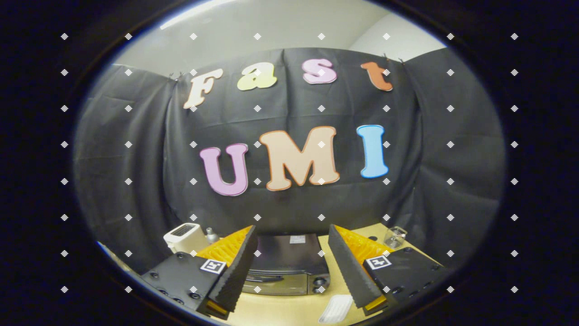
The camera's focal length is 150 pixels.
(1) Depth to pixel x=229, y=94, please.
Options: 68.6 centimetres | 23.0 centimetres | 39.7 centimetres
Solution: 68.6 centimetres
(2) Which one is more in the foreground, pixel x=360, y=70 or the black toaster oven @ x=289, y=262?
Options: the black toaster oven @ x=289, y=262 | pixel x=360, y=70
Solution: the black toaster oven @ x=289, y=262
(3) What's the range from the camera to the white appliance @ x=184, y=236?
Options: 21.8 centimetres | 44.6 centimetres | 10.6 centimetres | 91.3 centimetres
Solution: 44.6 centimetres
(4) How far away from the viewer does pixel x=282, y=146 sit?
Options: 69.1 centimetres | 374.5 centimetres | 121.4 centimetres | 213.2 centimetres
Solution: 69.1 centimetres
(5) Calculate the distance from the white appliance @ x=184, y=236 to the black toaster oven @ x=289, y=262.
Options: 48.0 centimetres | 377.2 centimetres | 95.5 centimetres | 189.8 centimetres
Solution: 48.0 centimetres
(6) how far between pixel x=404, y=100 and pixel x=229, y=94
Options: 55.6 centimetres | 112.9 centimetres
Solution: 112.9 centimetres
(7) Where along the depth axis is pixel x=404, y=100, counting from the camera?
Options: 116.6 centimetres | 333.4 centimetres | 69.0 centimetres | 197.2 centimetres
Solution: 69.0 centimetres
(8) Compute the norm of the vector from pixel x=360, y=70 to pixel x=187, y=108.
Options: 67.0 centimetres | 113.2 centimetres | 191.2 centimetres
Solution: 113.2 centimetres
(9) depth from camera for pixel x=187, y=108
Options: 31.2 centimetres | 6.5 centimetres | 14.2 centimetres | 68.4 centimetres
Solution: 68.4 centimetres
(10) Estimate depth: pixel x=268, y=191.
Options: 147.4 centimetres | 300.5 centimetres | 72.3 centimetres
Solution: 72.3 centimetres
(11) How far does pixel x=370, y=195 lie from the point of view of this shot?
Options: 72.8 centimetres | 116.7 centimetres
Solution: 72.8 centimetres
